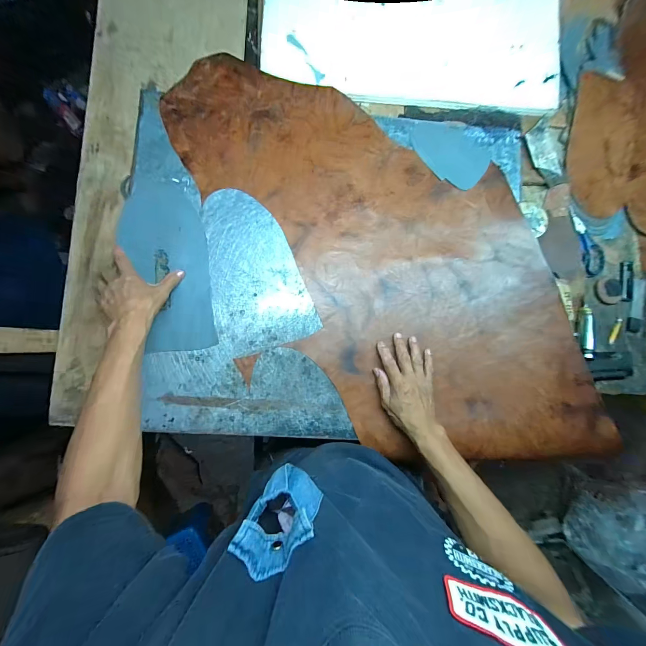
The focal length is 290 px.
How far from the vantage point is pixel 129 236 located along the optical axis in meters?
0.53

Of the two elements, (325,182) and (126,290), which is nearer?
(126,290)

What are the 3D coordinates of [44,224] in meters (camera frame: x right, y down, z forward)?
(-1.173, -0.416, 1.225)

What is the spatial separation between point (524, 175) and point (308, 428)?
0.66 meters

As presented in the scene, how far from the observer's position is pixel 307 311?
0.54m

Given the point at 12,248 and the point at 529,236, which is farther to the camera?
the point at 12,248

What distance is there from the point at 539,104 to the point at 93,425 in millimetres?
924

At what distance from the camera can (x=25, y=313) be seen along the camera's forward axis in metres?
1.22

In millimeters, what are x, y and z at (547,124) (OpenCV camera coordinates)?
(462, -409, 599)

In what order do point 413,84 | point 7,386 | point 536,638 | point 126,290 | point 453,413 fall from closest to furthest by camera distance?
point 536,638
point 126,290
point 453,413
point 413,84
point 7,386

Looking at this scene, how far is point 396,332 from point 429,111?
0.47 m

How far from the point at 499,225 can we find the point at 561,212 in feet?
0.57

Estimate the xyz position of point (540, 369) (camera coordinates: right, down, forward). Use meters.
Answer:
(0.395, 0.084, 0.528)

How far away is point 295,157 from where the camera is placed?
21.95 inches

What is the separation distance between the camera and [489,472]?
154.0 centimetres

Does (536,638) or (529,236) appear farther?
(529,236)

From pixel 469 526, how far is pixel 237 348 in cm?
44.2

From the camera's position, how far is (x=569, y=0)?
0.65 metres

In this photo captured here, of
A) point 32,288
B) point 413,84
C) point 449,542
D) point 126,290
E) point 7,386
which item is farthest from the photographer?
point 32,288

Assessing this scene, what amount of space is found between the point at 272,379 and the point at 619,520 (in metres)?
1.65

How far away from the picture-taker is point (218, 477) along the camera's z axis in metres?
1.37

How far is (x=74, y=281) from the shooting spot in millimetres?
511

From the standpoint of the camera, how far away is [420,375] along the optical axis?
0.51 m
